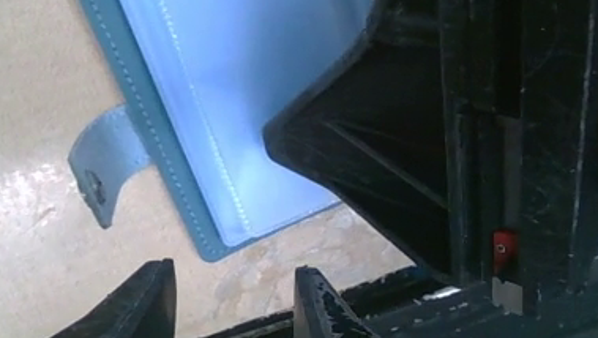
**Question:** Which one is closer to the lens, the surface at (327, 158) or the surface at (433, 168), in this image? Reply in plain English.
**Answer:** The surface at (433, 168) is closer to the camera.

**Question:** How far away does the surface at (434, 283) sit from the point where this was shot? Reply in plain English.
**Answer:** 0.268m.

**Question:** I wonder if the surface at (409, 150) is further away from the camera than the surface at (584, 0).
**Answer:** yes

